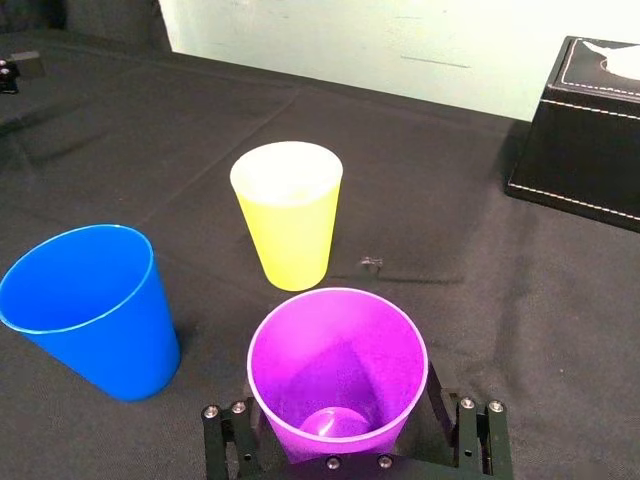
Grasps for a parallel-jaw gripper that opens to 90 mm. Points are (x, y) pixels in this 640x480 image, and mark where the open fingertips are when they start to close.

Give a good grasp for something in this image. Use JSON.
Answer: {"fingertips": [[222, 218], [358, 205]]}

